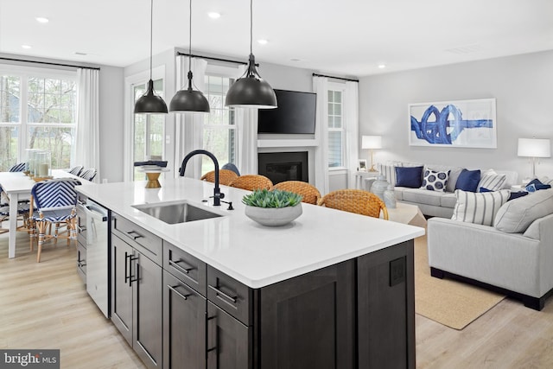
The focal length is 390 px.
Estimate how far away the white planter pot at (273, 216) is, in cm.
189.5
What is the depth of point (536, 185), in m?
3.977
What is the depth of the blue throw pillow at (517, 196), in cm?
338.3
